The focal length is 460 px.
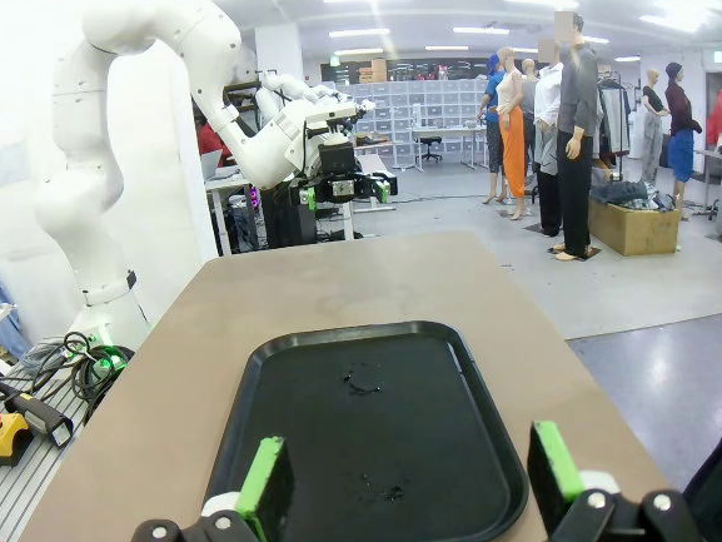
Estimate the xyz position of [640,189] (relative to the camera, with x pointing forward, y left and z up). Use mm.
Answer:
(3052, -2155, 659)

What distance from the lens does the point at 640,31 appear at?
15.634 feet

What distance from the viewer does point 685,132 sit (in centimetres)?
327.5

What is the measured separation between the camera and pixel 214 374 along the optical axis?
52.9 cm

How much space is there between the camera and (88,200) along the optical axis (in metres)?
0.70

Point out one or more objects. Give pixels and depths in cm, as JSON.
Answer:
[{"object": "black tray", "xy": [387, 421], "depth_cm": 41.0}]

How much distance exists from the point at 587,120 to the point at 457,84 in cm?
331.7

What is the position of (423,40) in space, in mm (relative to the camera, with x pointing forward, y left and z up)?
(5512, -817, 3066)

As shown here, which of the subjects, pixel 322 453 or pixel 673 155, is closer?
pixel 322 453

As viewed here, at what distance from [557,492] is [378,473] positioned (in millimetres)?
277

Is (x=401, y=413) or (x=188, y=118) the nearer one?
(x=401, y=413)

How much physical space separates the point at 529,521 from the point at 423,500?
8.3 centimetres

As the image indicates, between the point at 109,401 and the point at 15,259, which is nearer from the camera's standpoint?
the point at 109,401

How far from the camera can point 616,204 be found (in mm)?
3092

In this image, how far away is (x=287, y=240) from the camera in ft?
9.96

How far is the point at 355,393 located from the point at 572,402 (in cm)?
21.8

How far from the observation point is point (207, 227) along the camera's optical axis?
6.736ft

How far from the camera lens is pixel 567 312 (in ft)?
7.74
